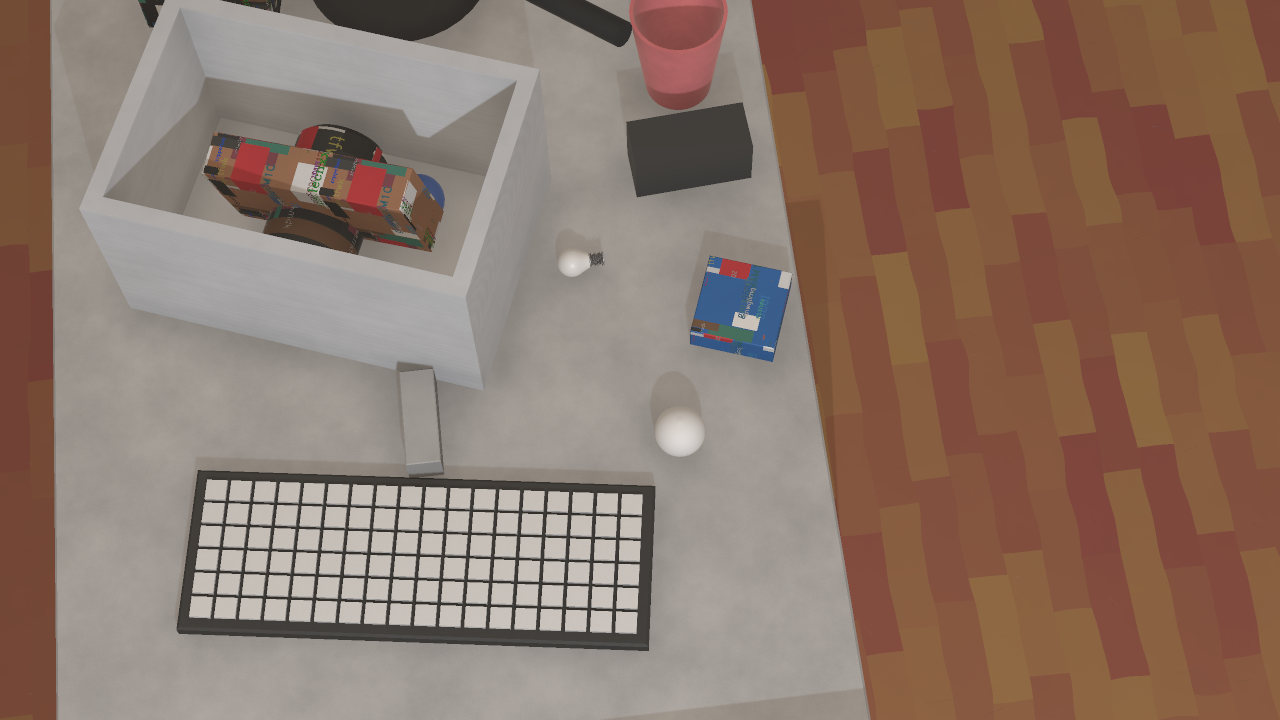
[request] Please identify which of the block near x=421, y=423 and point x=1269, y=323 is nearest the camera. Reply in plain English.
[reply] Between point x=1269, y=323 and the block near x=421, y=423, the nearer to the camera turns out to be the block near x=421, y=423.
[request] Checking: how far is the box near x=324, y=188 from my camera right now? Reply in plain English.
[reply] By my estimate, the box near x=324, y=188 is 169 centimeters from the camera.
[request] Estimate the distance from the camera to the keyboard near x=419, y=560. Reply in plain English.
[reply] In this image, the depth of the keyboard near x=419, y=560 is roughly 168 centimeters.
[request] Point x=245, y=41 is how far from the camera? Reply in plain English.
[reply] Point x=245, y=41 sits 173 centimeters from the camera.
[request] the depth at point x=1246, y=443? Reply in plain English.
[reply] Relative to the camera, point x=1246, y=443 sits at a depth of 244 centimeters.
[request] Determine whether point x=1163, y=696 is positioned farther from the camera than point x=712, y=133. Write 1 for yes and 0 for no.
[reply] 1
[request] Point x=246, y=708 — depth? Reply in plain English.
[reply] Point x=246, y=708 is at a depth of 165 centimeters.
